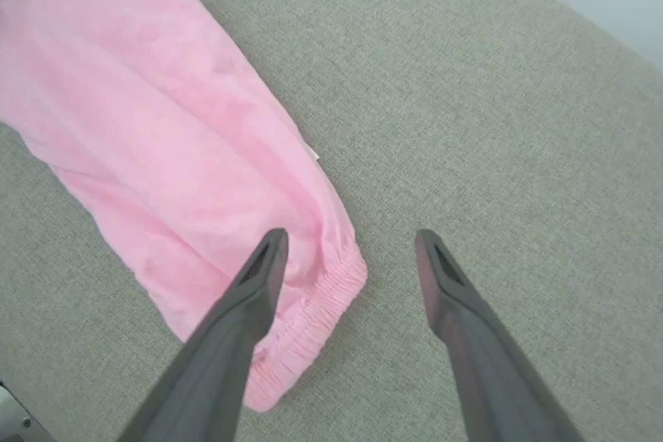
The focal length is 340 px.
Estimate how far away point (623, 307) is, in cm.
19.8
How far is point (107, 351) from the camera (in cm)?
18.6
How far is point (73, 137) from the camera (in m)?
0.196
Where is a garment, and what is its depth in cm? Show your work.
Pixel: (92, 51)
Opposite edges: (84, 206), (249, 64)
Size in the image = sqrt((249 - 84)^2 + (206 - 64)^2) = 218 px
Actual size ≈ 12.8 cm
Distance from the camera = focal length * actual size / size in the image = 340 * 12.8 / 218 = 20.0 cm
